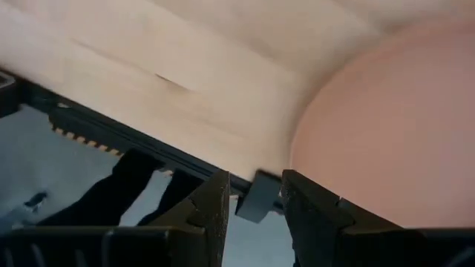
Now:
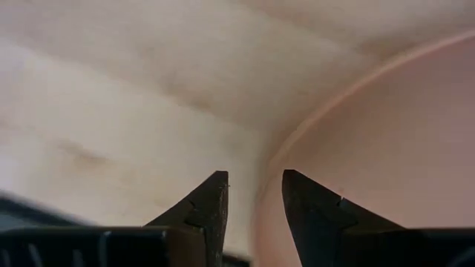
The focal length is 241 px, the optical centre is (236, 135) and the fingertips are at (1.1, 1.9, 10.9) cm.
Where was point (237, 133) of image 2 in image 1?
[286, 78]
